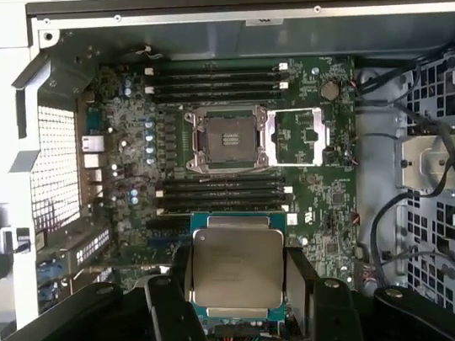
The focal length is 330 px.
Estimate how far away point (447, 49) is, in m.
0.339
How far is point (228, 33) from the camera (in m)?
0.282
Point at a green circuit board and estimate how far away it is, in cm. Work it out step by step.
Location: (151, 142)
Opposite edges: (108, 175), (354, 169)
Size in pixels = sqrt((354 - 108)^2 + (175 - 169)^2) = 246 px
Actual size: about 28.4 cm
Distance = focal length * actual size / size in pixels = 330 * 28.4 / 246 = 38.1 cm
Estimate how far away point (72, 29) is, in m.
0.236
